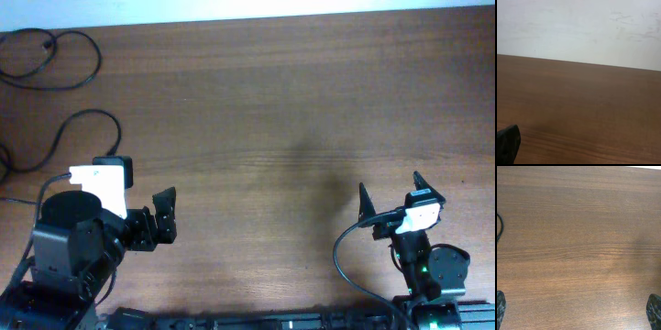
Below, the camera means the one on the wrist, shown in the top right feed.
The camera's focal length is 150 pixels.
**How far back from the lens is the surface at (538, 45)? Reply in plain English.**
The range from the camera to the surface at (538, 45) is 65.2 cm.

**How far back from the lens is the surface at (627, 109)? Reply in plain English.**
The range from the camera to the surface at (627, 109) is 37.4 cm.

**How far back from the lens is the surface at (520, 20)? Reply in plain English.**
The range from the camera to the surface at (520, 20) is 61.9 cm.

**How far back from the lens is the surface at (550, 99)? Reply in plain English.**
The range from the camera to the surface at (550, 99) is 41.3 cm.

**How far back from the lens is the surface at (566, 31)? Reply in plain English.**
The range from the camera to the surface at (566, 31) is 59.2 cm.

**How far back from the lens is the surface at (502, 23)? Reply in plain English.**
The range from the camera to the surface at (502, 23) is 64.5 cm.

